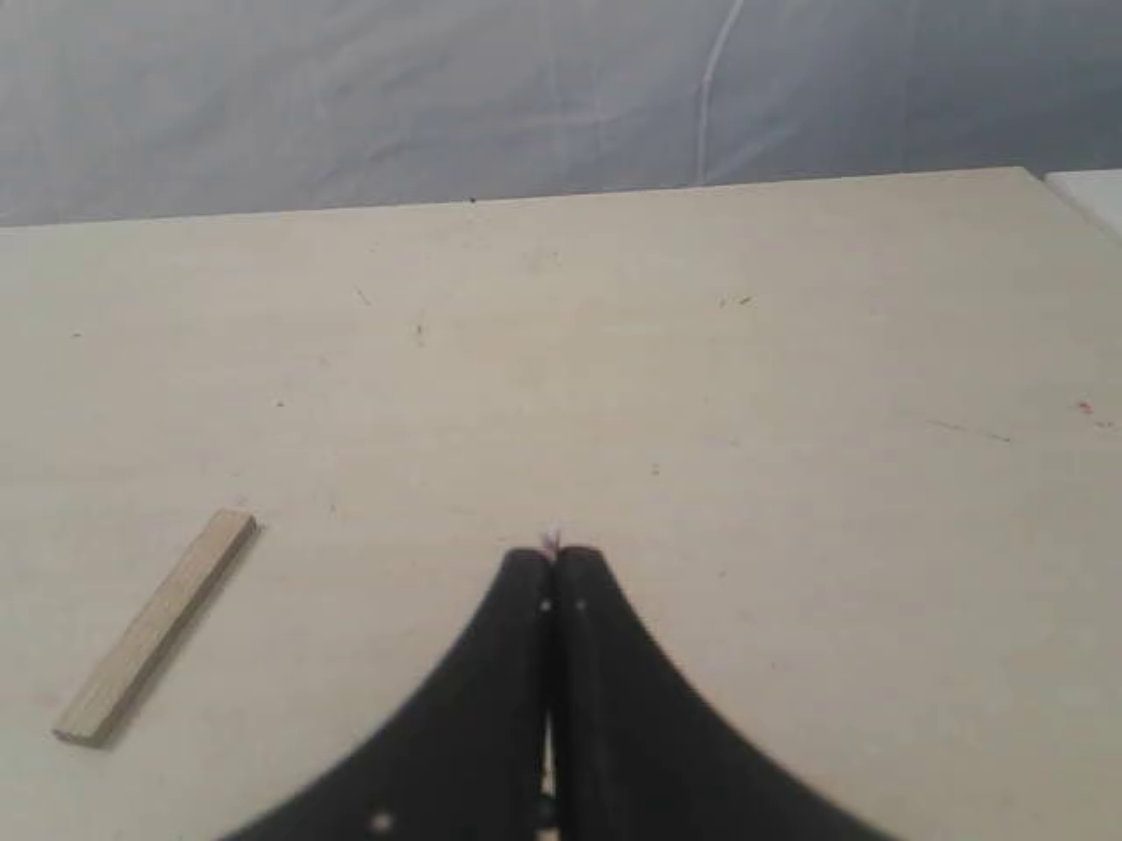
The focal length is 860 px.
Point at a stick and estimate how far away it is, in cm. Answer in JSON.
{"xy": [156, 624], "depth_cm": 34.3}
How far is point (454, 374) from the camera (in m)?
0.48
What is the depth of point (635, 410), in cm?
44.6
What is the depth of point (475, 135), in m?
0.80
